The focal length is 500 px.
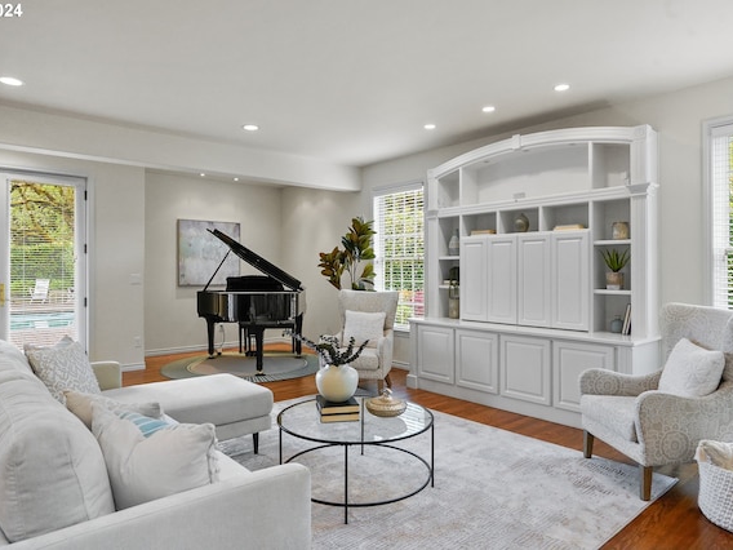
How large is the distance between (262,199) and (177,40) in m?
5.37

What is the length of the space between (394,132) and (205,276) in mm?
4108

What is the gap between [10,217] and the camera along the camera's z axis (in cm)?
556

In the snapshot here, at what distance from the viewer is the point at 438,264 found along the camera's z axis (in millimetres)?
5637

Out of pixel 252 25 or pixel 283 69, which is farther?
pixel 283 69

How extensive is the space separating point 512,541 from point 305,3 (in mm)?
2987

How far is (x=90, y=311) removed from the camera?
6.09m

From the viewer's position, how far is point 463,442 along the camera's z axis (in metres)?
3.69

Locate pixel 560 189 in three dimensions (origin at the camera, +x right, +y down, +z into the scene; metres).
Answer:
(1.85, -0.82, 4.74)

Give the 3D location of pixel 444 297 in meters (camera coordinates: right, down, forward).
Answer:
(0.89, 0.26, 5.71)

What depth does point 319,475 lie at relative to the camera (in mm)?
3106

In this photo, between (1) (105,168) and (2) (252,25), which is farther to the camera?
(1) (105,168)

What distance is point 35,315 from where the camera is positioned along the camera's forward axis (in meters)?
5.77

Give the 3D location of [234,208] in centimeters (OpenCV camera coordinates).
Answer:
(-217, -109, 827)

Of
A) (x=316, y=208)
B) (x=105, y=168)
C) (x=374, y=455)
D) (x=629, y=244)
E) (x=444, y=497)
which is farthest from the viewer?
(x=316, y=208)

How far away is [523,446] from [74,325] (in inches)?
208

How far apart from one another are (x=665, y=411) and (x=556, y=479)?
29.7 inches

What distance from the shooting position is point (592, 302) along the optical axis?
14.0 feet

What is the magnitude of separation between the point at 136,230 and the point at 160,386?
3642mm

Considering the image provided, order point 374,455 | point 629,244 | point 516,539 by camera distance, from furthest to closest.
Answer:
point 629,244
point 374,455
point 516,539

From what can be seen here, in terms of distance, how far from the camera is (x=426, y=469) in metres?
3.21

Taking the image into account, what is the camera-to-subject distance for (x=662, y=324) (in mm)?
3361

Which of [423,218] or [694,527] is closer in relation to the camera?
[694,527]
